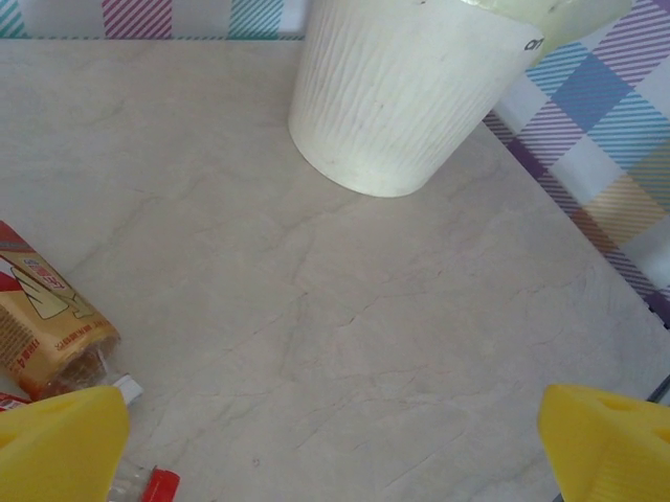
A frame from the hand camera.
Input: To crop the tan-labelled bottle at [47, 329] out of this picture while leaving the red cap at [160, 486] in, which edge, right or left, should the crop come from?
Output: Left
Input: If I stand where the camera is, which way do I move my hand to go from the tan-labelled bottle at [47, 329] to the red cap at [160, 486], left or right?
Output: Right
